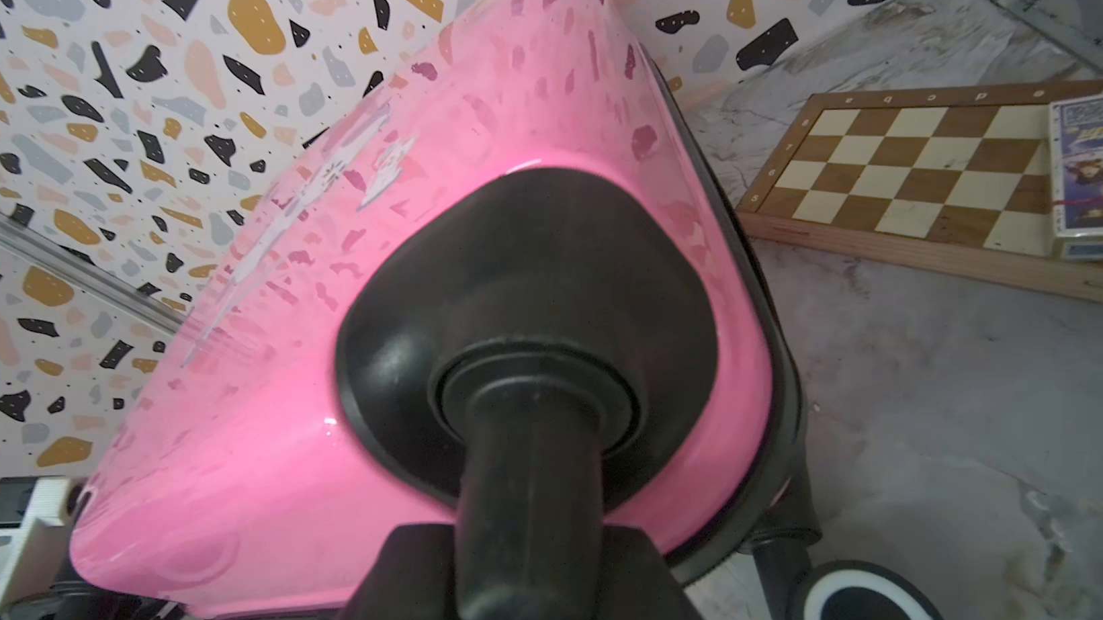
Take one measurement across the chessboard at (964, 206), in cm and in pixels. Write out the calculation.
Physical size ~ 12.1 cm
Edges: (952, 273), (987, 86)
Size in pixels = sqrt((987 - 952)**2 + (273 - 86)**2) = 190 px
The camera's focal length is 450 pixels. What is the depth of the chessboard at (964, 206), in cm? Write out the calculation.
Depth = focal length * physical size / size in pixels = 450 * 12.1 / 190 = 28.7 cm
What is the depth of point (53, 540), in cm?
31.5
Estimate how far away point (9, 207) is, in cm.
69.2
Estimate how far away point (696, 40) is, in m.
0.477
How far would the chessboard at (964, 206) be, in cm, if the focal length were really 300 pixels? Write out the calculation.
Depth = focal length * physical size / size in pixels = 300 * 12.1 / 190 = 19.1 cm
